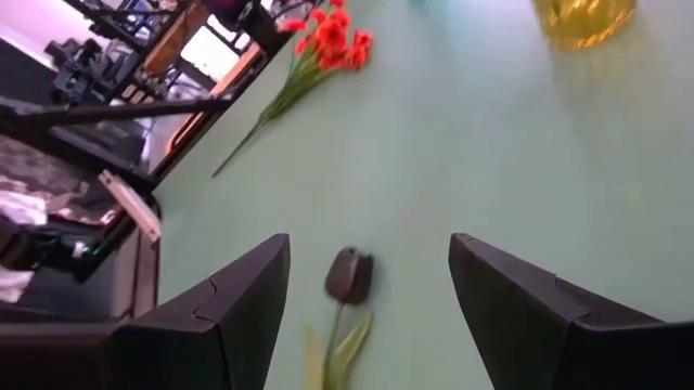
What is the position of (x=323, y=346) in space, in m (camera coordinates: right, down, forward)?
(-0.018, 0.125, 0.287)

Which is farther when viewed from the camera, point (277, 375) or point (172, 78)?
point (172, 78)

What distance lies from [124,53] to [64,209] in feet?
4.26

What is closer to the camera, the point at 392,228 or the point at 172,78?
the point at 392,228

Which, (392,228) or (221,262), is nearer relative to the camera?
(392,228)

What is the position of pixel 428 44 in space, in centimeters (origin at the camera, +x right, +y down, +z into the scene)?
(8.9, -15.9, 37.8)

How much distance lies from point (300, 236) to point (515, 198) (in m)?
0.21

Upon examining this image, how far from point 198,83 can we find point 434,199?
64.53 inches

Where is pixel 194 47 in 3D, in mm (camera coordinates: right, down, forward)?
(-692, -667, 1604)

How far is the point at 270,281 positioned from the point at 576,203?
0.21m

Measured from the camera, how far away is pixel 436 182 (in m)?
0.29

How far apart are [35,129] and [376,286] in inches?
22.93

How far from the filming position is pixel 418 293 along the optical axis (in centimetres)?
25.8

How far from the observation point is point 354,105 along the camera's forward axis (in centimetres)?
41.3

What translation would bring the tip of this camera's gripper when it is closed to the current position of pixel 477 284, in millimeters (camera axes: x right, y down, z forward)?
(23, 5, -18)

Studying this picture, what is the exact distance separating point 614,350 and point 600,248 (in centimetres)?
18.2

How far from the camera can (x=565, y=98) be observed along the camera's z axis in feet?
0.83

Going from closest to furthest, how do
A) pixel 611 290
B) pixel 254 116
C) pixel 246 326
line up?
pixel 246 326
pixel 611 290
pixel 254 116

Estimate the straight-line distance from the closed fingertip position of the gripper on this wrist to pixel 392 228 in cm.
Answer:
19.2

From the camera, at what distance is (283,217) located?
0.40m

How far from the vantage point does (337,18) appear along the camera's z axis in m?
0.44

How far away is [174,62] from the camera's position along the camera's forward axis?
62.17 inches

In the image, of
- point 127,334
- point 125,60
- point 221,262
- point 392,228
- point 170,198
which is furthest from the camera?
point 125,60

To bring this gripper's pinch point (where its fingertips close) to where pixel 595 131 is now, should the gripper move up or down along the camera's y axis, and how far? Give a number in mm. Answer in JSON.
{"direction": "up", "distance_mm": 59}

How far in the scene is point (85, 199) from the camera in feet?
7.56

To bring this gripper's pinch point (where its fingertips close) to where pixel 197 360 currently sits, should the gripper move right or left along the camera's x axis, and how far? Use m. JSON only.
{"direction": "left", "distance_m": 0.031}

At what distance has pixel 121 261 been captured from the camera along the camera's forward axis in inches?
101.42
